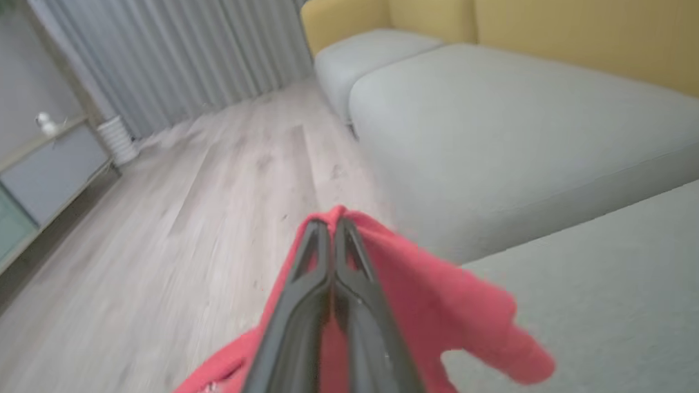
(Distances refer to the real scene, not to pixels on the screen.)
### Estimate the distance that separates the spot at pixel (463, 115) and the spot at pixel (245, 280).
A straight line from the spot at pixel (463, 115) to the spot at pixel (245, 280) would be 2.7 feet long.

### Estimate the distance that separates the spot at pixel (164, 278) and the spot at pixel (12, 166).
A straight line from the spot at pixel (164, 278) to the spot at pixel (12, 166) would be 3.8 feet long.

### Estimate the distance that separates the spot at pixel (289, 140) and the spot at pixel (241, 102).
A straight line from the spot at pixel (289, 140) to the spot at pixel (241, 102) would be 5.4 feet long.

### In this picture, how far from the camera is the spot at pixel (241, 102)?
The spot at pixel (241, 102) appears at a camera distance of 11.3 feet.

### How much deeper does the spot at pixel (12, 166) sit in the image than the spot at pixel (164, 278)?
Subtracting the depth of the spot at pixel (164, 278) from that of the spot at pixel (12, 166) gives 1.1 feet.

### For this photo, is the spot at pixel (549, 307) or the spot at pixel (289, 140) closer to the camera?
Between the spot at pixel (289, 140) and the spot at pixel (549, 307), the nearer to the camera turns out to be the spot at pixel (549, 307).

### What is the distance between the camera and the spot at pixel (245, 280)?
The camera sees the spot at pixel (245, 280) at a depth of 3.7 feet.

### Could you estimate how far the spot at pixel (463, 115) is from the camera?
The camera is separated from the spot at pixel (463, 115) by 2.7 feet.

